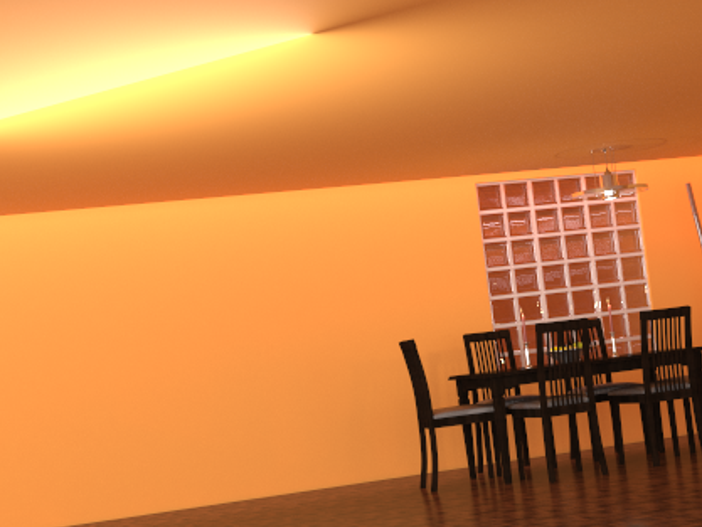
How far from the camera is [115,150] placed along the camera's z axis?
6.33 m

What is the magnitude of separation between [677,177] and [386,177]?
2.22 meters

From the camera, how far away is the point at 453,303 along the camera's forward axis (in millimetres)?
9061

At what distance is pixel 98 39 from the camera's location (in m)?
4.31

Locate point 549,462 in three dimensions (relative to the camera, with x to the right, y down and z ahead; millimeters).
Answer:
(995, 995, 7394)

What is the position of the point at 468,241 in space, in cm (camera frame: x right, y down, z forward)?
(72, -13, 912)

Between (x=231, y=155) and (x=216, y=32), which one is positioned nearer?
(x=216, y=32)

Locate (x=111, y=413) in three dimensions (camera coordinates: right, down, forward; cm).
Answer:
(-135, 85, 852)

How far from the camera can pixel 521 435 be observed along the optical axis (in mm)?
8543

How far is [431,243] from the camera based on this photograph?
29.7ft

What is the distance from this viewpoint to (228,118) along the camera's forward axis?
231 inches

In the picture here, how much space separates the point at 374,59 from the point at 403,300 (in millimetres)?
4064

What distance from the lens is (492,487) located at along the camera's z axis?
7.53 metres

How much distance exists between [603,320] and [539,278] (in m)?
0.50

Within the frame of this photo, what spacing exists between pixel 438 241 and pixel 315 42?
4.48m

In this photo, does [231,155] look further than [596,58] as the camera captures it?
Yes

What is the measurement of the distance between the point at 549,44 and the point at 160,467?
14.2ft

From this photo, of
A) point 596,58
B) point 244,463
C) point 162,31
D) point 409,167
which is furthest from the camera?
point 244,463

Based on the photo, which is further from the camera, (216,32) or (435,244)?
(435,244)

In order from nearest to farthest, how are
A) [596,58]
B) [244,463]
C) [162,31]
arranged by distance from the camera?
[162,31] → [596,58] → [244,463]

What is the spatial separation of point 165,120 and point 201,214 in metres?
3.02

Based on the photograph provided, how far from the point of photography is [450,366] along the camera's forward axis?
902cm

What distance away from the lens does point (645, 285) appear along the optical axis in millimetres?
9393
